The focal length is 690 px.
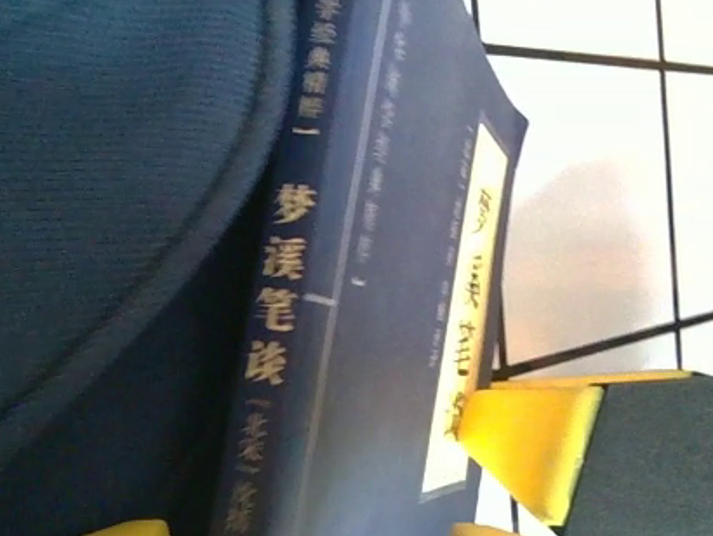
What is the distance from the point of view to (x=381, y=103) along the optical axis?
0.349 feet

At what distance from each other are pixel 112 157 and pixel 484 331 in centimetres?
13.9

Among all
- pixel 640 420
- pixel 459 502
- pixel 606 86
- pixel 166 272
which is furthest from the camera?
pixel 606 86

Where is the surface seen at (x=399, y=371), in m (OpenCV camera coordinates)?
(0.008, 0.020, 0.131)

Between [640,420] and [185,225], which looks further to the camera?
[640,420]

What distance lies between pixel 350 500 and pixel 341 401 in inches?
0.80

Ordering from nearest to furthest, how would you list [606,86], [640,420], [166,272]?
[166,272] → [640,420] → [606,86]

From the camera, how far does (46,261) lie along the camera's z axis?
70mm

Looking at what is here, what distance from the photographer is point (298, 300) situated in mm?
91

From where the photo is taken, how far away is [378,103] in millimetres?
106

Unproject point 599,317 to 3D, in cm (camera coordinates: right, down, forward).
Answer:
(8.5, 1.8, 24.9)

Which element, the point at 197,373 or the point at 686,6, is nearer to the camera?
the point at 197,373

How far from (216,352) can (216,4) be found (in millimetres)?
44

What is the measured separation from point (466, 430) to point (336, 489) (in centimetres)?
7.8

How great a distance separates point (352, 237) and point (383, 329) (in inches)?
0.92

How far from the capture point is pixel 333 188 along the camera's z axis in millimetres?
95

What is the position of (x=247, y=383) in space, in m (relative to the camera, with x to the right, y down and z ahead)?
(-0.014, 0.015, 0.089)

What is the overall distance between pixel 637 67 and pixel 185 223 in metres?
0.232

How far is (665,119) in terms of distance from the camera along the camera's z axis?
27.4 centimetres

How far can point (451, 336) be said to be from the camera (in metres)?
0.166

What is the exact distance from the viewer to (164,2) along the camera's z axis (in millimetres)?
78

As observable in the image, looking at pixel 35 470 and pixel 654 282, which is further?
pixel 654 282

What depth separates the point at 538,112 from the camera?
23.0cm
